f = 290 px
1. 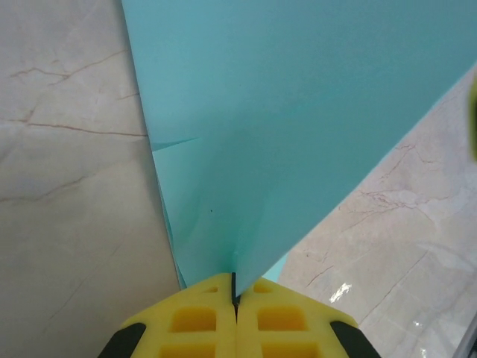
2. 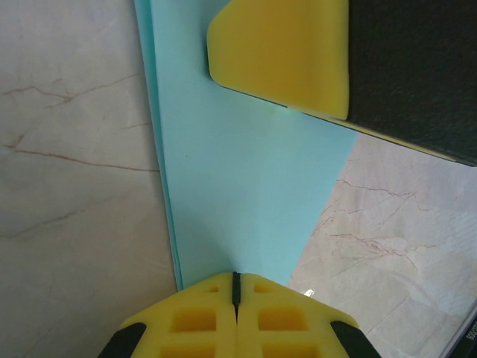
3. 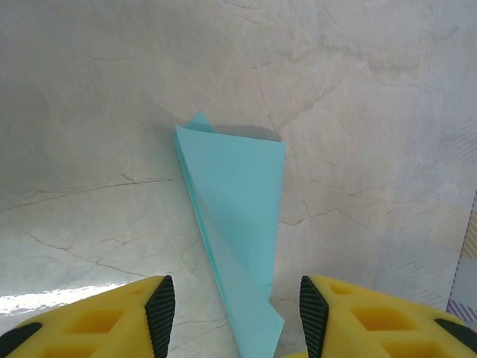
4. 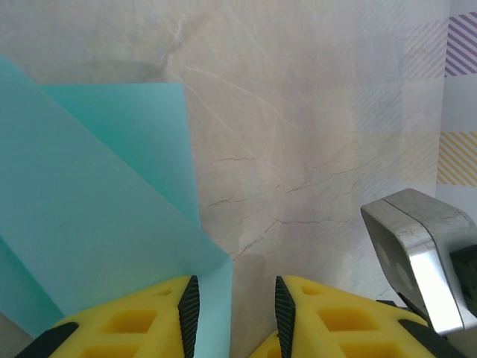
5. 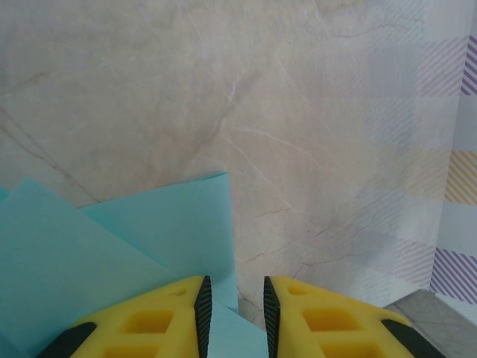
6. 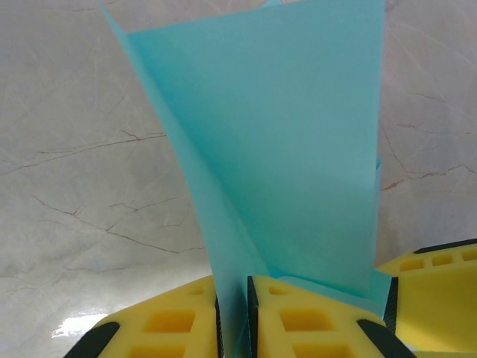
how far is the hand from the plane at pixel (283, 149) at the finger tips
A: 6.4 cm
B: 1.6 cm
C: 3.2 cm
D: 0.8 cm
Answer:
A: 6.4 cm
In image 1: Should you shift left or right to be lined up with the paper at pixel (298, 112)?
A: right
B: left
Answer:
A: right
